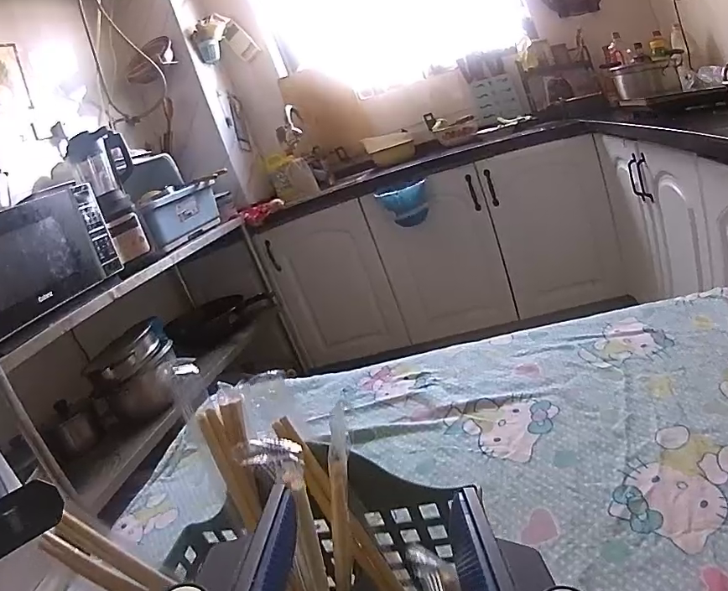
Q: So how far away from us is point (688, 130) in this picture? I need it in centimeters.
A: 72 centimeters.
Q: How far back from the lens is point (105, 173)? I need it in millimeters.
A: 1303 millimeters.
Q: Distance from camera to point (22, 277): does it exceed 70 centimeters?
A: Yes.
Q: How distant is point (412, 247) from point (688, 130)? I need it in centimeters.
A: 113 centimeters.
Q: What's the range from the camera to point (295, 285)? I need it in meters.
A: 1.92 meters.
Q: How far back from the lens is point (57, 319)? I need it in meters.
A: 0.99 meters.
